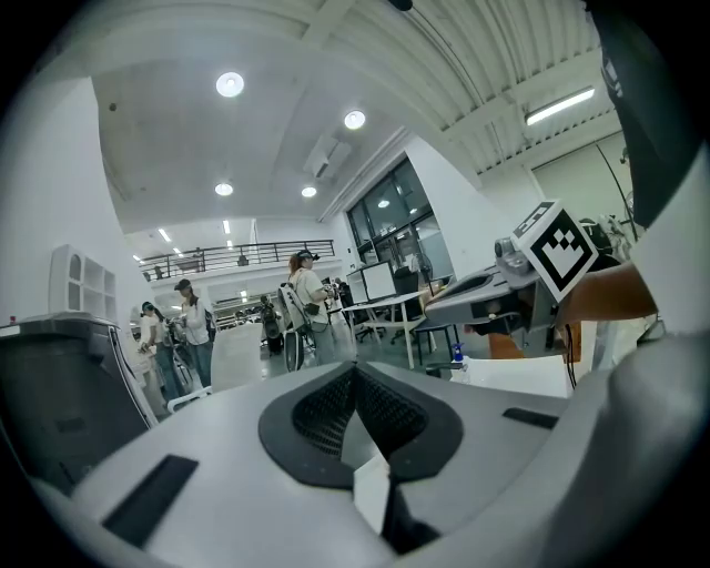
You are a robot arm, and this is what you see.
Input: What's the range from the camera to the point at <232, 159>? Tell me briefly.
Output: The point at <232, 159> is at a depth of 11.3ft.
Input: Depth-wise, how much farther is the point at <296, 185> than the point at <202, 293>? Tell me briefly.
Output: Depth-wise, the point at <296, 185> exceeds the point at <202, 293> by 5.0ft.
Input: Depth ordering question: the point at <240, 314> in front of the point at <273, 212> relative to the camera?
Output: Yes
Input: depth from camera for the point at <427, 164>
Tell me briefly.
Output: Measured from the camera, the point at <427, 164> is 11.6ft away.
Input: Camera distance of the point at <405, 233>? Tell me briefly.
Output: The point at <405, 233> is at a depth of 16.6ft.
